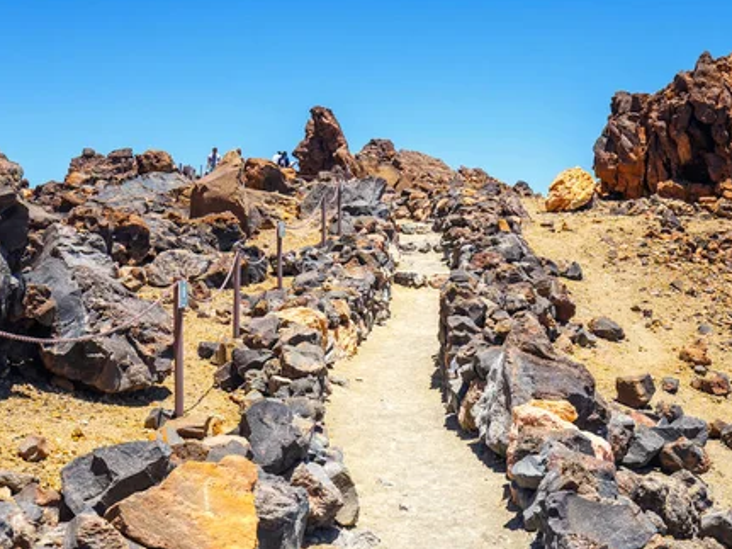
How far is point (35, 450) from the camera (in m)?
7.734
